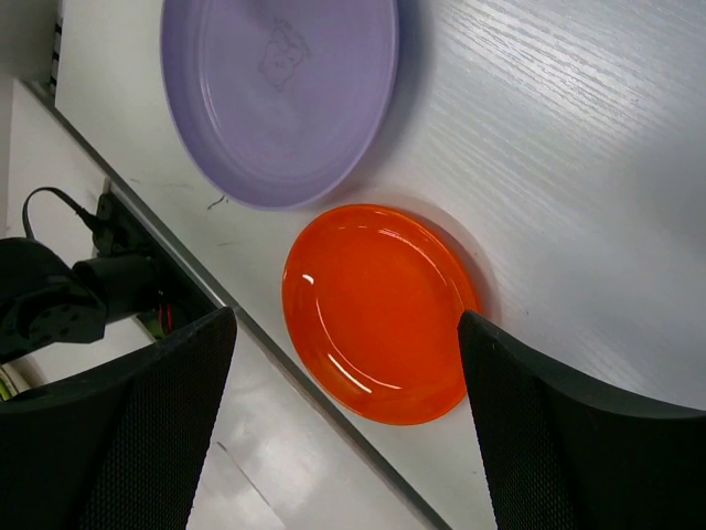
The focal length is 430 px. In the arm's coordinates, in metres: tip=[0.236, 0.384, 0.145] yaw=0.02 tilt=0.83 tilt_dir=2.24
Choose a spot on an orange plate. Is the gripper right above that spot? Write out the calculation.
Orange plate: at (381, 309)
Spot straight below the gripper: (475, 250)
Error right in the picture ~ -0.059 m
Error up in the picture ~ -0.047 m
Picture right, in the arm's axes = (cos(yaw), sin(yaw)) = (cos(0.02), sin(0.02)) = (1.000, 0.020)
Picture up, in the arm's axes = (-sin(yaw), cos(yaw)) = (-0.020, 1.000)
Move = error right * picture right + error up * picture up = -0.059 * (1.000, 0.020) + (-0.047) * (-0.020, 1.000) = (-0.058, -0.048) m
Target = tip + move = (0.236, 0.384) + (-0.058, -0.048) = (0.178, 0.336) m
Length of the move = sqrt((-0.058)**2 + (-0.048)**2) = 0.075 m
Lined up (within 0.02 m)? 0.075 >= 0.02, so no
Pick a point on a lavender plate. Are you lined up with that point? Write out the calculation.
Lavender plate: at (281, 94)
Spot straight below the gripper: (475, 250)
Error right in the picture ~ -0.140 m
Error up in the picture ~ 0.094 m
Picture right, in the arm's axes = (cos(yaw), sin(yaw)) = (cos(0.02), sin(0.02)) = (1.000, 0.020)
Picture up, in the arm's axes = (-sin(yaw), cos(yaw)) = (-0.020, 1.000)
Move = error right * picture right + error up * picture up = -0.140 * (1.000, 0.020) + 0.094 * (-0.020, 1.000) = (-0.142, 0.091) m
Target = tip + move = (0.236, 0.384) + (-0.142, 0.091) = (0.094, 0.475) m
Length of the move = sqrt((-0.142)**2 + 0.091**2) = 0.169 m
Lined up (within 0.02 m)? 0.169 >= 0.02, so no
